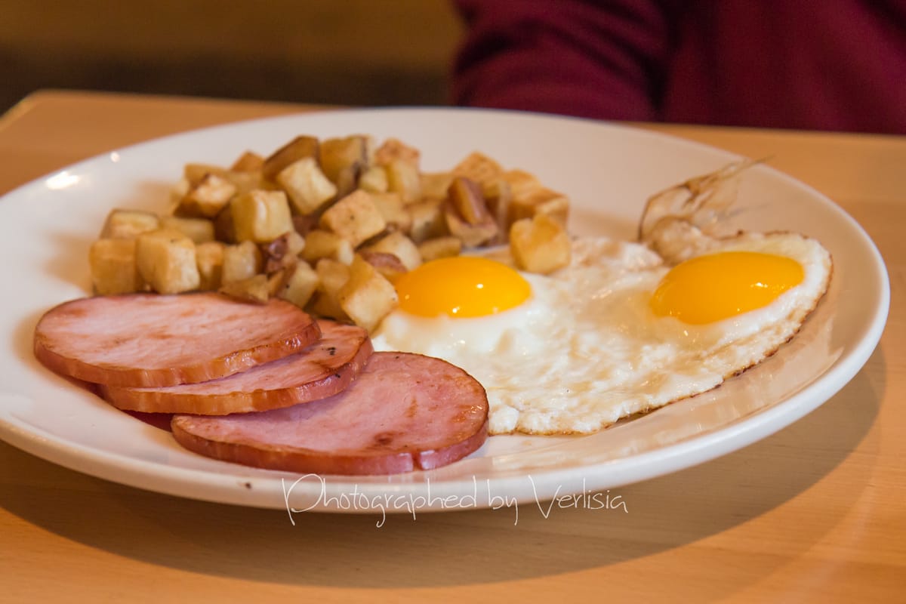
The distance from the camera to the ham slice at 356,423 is 34.3 centimetres.
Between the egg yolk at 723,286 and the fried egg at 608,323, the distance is 3.6 centimetres.
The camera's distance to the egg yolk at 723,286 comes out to 39.9 centimetres.
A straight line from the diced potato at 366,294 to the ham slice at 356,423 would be 7.6 centimetres long.
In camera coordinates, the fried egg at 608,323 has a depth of 40.8 centimetres.
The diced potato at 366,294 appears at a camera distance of 41.2 centimetres.
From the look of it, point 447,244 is 45.9 centimetres from the camera.
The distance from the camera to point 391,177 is 47.8 centimetres.
